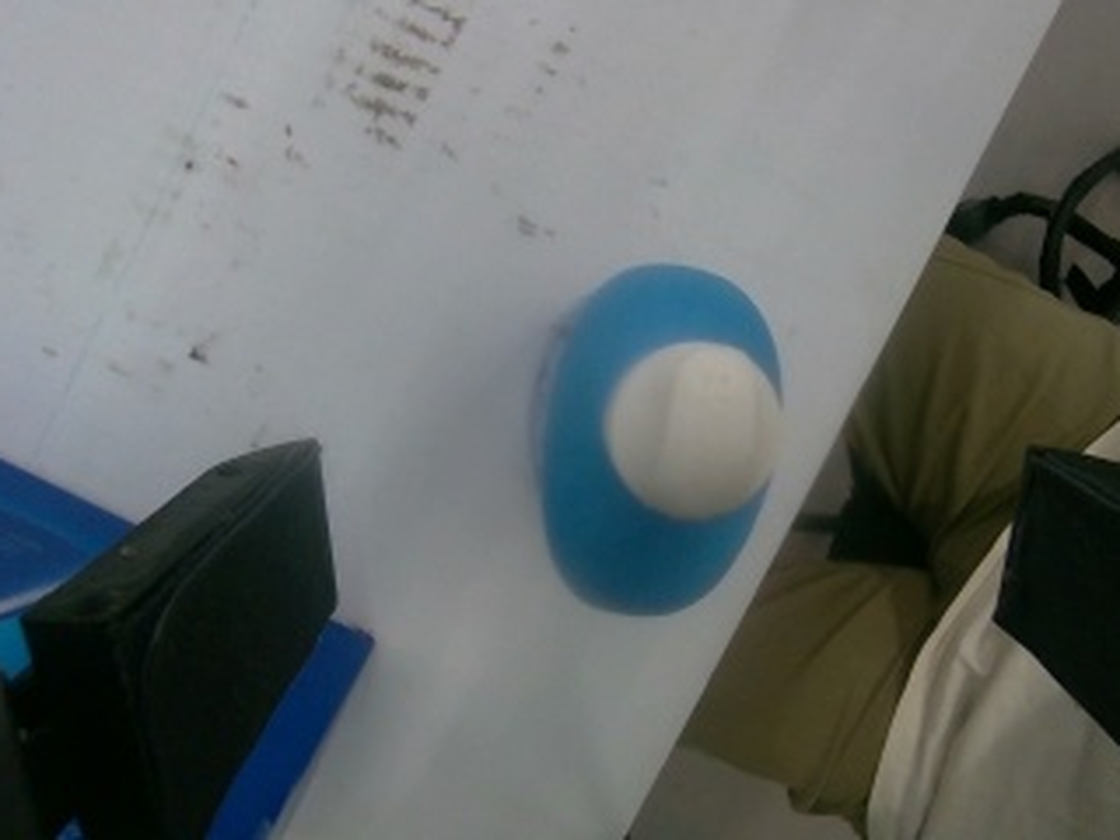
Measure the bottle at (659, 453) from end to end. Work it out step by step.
Physical span ≈ 8.0 cm
Edge pixels: (659, 267), (659, 614)
Span in the image = 614 - 267 = 347 px
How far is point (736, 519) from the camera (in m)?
0.156
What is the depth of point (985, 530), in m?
0.490
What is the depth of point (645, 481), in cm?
13.9
